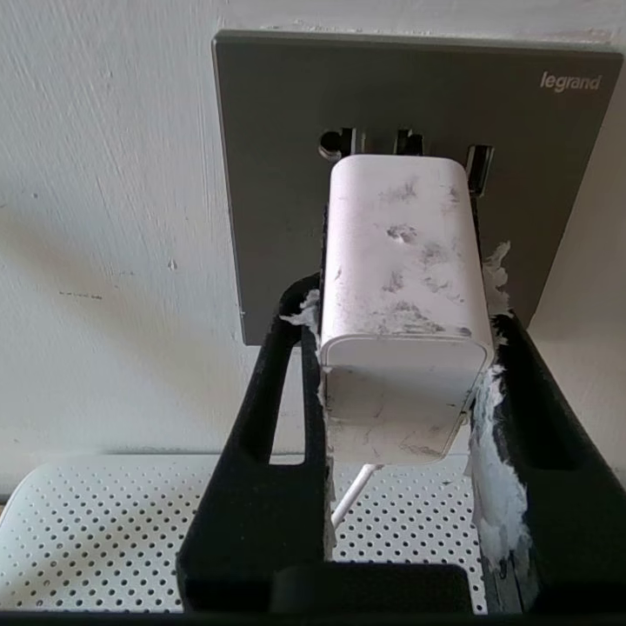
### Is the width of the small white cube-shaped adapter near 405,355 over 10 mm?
Yes.

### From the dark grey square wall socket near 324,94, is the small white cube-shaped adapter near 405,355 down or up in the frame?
Down.

